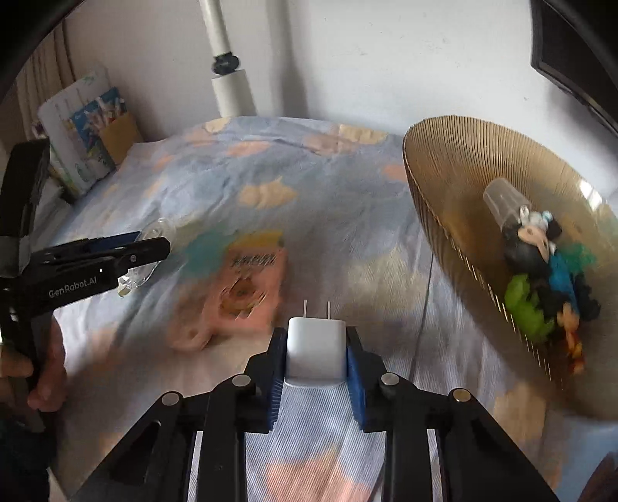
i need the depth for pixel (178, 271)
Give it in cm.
17.2 centimetres
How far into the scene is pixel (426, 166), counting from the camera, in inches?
5.8 inches
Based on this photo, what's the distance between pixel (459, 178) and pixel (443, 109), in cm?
13.2 centimetres
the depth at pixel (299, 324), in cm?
10.7 centimetres
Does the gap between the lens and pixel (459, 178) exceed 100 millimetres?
yes
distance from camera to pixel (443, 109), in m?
0.215 metres
